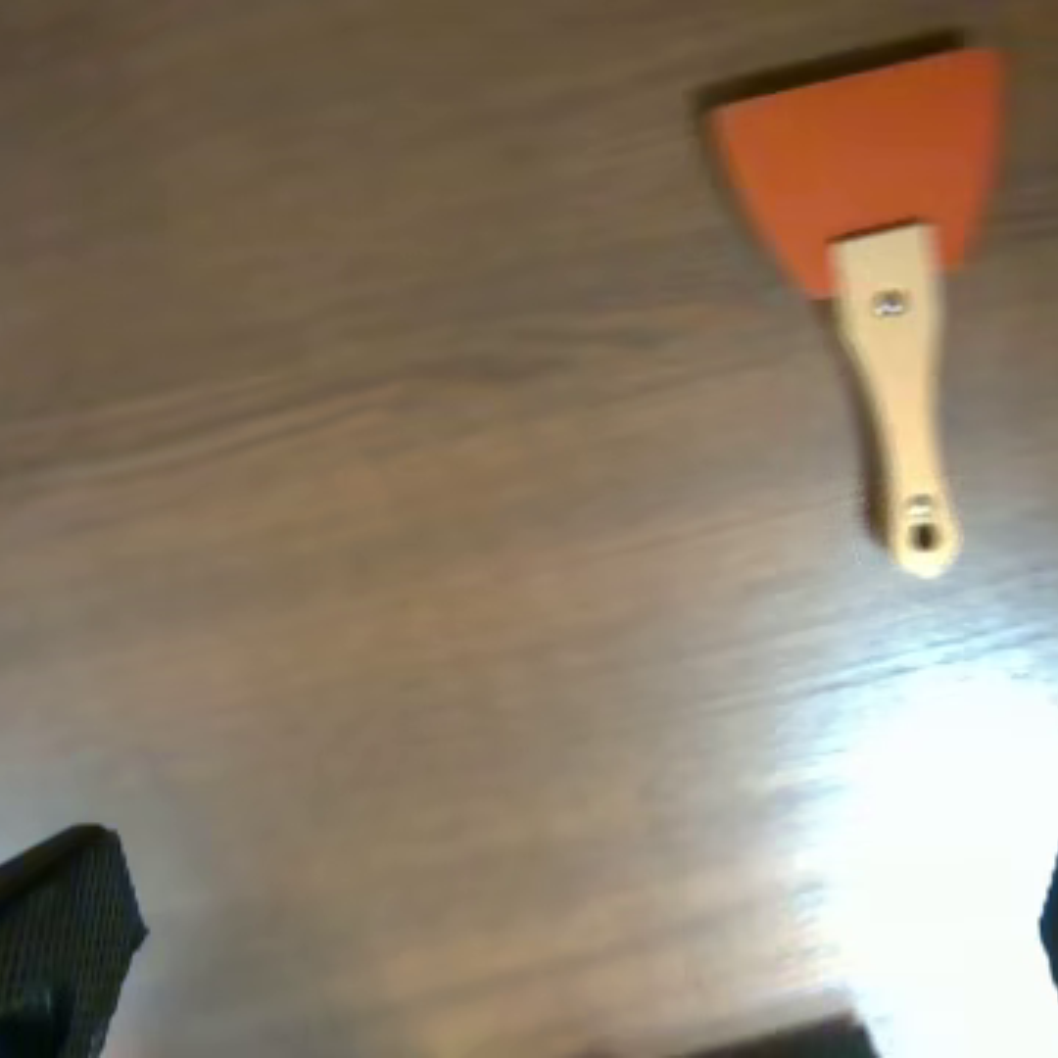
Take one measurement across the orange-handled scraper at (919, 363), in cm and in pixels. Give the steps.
Real size ~ 17.6 cm
Edge pixels: (852, 77), (960, 538)
Apparent size = sqrt((960 - 852)**2 + (538 - 77)**2) = 473 px
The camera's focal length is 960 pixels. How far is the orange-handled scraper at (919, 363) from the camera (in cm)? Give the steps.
Distance = focal length * real size / apparent size = 960 * 17.6 / 473 = 35.7 cm
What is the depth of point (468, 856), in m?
0.40
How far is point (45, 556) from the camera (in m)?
0.36
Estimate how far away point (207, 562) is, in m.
0.37
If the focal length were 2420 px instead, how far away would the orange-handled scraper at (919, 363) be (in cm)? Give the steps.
Distance = focal length * real size / apparent size = 2420 * 17.6 / 473 = 90.0 cm
